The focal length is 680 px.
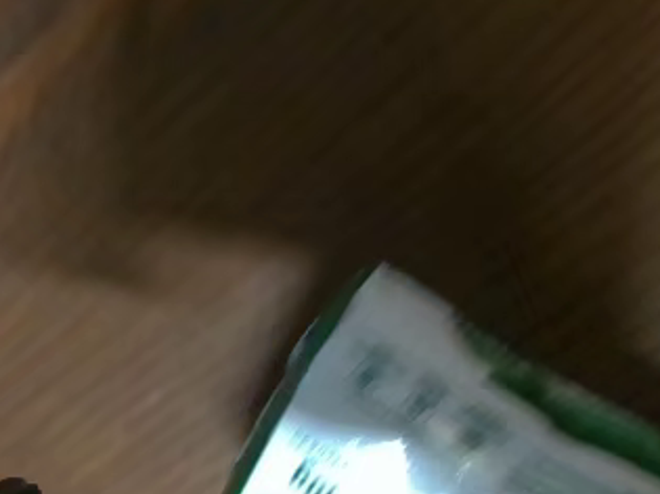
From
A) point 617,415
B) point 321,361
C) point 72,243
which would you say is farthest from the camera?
point 72,243

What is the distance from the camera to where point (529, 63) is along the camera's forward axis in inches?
4.56

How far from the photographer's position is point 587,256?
0.118 meters

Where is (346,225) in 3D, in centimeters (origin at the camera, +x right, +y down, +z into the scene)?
(0.3, -0.4, 12.7)

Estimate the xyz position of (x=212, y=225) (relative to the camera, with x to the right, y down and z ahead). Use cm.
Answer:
(-2.2, -0.4, 13.3)

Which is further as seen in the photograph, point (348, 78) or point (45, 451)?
point (45, 451)

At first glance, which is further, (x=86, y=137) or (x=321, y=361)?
(x=86, y=137)

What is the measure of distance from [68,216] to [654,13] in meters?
0.114

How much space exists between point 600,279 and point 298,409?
5.9 cm

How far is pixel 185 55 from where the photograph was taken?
0.129 metres

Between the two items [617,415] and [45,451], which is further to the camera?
[45,451]

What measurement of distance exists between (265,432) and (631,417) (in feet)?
0.221

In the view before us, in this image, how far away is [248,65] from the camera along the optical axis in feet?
0.416

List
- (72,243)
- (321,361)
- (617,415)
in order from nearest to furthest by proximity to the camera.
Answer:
(321,361) < (617,415) < (72,243)

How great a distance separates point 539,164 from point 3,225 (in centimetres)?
10.7

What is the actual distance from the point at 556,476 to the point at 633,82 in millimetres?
66

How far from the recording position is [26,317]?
146 millimetres

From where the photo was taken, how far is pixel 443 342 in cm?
10.3

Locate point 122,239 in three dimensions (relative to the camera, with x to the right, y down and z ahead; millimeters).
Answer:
(-41, -1, 138)

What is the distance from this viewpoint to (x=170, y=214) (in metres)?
0.135

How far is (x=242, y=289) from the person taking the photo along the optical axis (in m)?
0.134

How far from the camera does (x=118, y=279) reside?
140 mm
